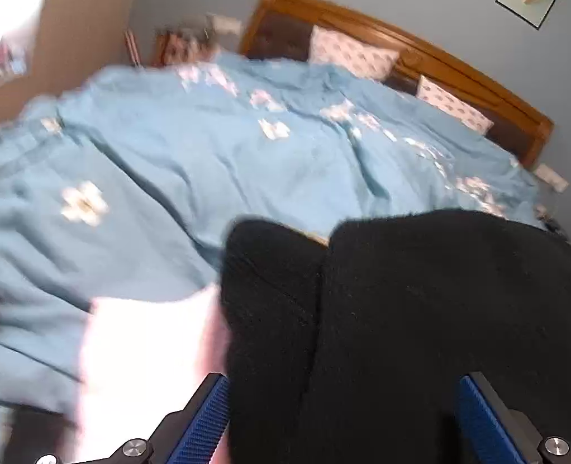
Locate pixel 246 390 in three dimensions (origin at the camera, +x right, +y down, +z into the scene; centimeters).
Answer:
(-1.5, 5.3, 10.8)

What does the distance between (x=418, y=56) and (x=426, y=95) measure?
0.23 m

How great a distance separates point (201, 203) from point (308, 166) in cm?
21.8

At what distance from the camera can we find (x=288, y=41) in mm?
1614

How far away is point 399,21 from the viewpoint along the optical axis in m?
1.50

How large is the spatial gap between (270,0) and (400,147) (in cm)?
136.8

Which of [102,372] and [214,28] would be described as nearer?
[102,372]

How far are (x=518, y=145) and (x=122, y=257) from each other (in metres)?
1.91

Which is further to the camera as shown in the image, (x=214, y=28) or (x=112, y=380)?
(x=214, y=28)

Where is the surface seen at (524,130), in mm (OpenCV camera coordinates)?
(1245, -607, 1489)

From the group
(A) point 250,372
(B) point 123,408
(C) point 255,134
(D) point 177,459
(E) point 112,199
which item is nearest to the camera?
(D) point 177,459

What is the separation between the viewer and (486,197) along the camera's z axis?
1.03 meters

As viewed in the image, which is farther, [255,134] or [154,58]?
[154,58]

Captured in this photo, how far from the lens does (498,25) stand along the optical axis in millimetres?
1334

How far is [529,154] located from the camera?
152.6 centimetres

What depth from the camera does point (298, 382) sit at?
108 mm

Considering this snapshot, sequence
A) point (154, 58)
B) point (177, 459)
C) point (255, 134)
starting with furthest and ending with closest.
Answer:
point (154, 58) > point (255, 134) > point (177, 459)

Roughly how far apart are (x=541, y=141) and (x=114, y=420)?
2099 millimetres

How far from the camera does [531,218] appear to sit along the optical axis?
3.854 ft

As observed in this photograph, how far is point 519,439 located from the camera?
0.06 metres

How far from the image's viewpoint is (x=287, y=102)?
1056mm

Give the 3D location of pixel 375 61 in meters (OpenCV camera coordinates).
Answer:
(0.383, -0.822, 1.456)

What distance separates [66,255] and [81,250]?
18mm
